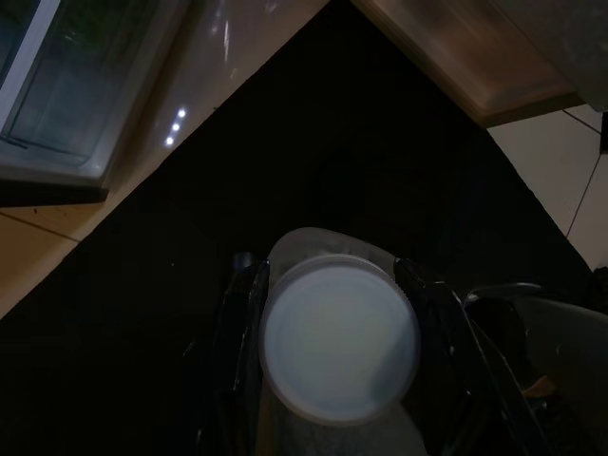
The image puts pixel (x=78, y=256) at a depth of 21 inches.
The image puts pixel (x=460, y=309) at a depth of 3 inches.
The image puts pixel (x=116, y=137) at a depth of 18 inches.
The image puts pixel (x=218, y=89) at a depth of 22 inches.
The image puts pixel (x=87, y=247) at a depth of 21 inches.
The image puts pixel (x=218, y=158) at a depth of 22 inches.
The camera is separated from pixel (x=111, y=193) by 21 inches.
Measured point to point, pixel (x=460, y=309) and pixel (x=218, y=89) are 22 inches apart.
